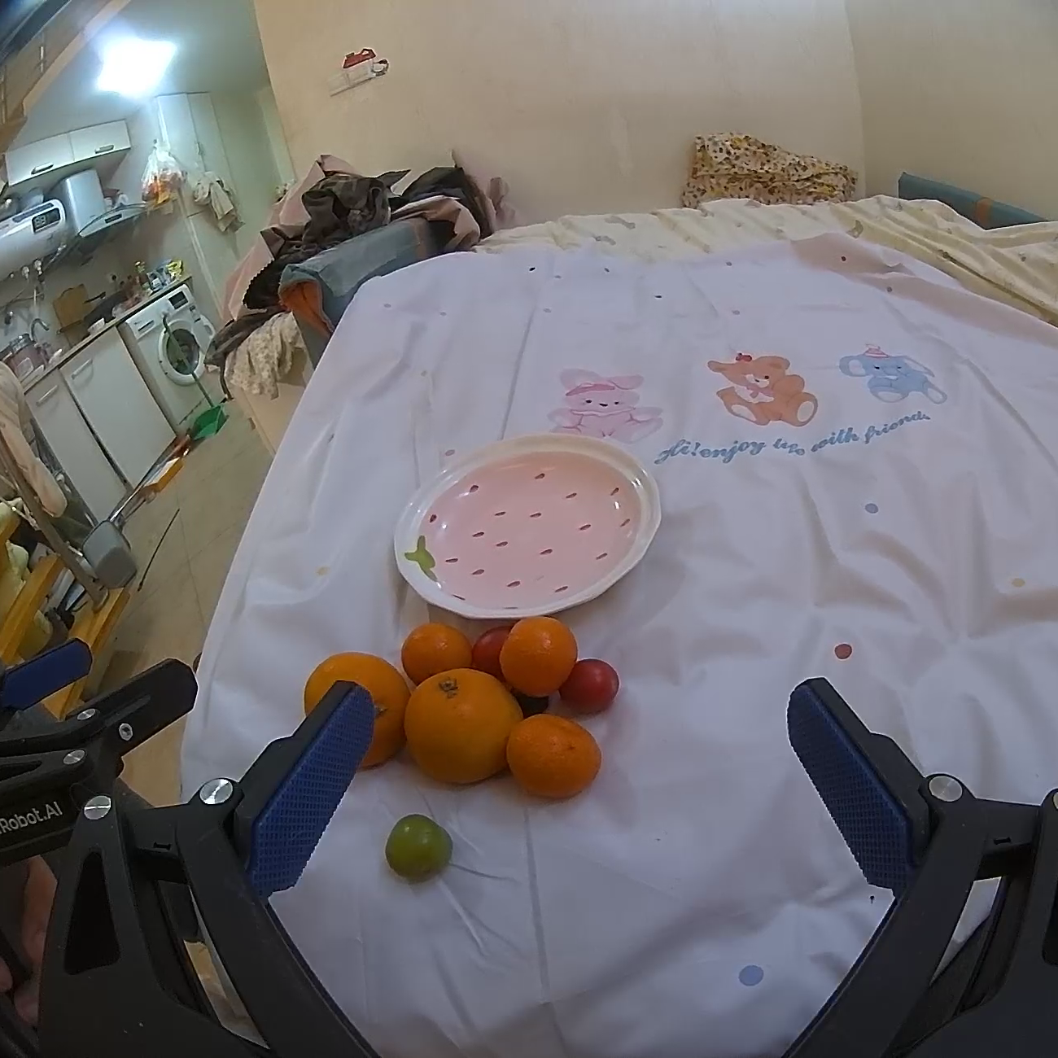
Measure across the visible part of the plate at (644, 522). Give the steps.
Actual span ≈ 19.5 cm
Opposite edges: (396, 560), (658, 495)
Span in the image = √((658 − 396)² + (560 − 495)²) = 270 px
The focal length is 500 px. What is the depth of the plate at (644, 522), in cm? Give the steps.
Distance from the camera = focal length × actual span ÷ span in the image = 500 × 19.5 ÷ 270 = 36.1 cm
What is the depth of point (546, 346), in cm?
59.4
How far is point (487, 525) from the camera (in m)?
0.40
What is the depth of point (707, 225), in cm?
99.4
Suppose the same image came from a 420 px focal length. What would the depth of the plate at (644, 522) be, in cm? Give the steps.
Distance from the camera = focal length × actual span ÷ span in the image = 420 × 19.5 ÷ 270 = 30.3 cm
